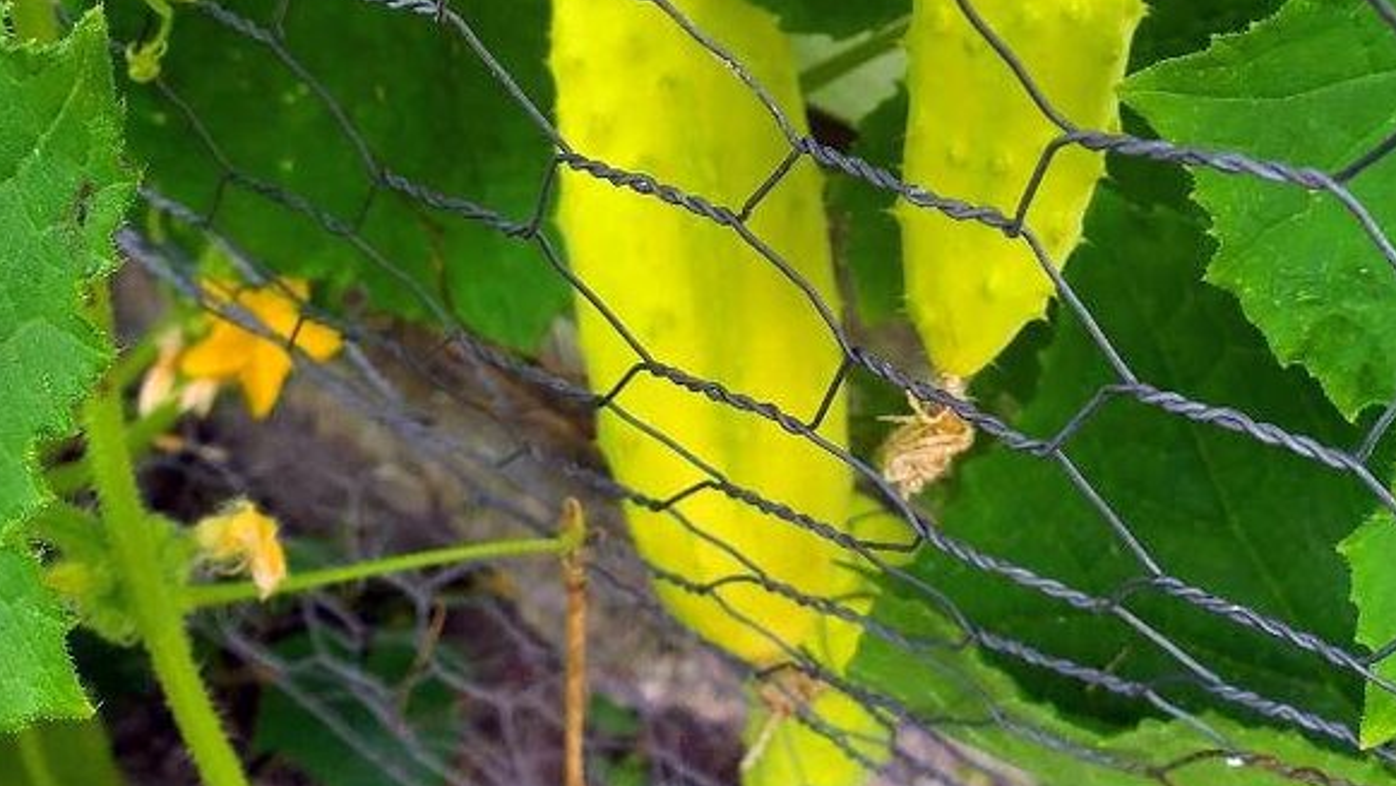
the wilted yellow flower at pixel x=253, y=344 longest dimension: 30 millimetres
farther from lens, the wilted yellow flower at pixel x=253, y=344 or the yellow cucumber at pixel x=700, y=265: the wilted yellow flower
the brown twig at pixel x=580, y=700 distance from viewpoint: 486 millimetres
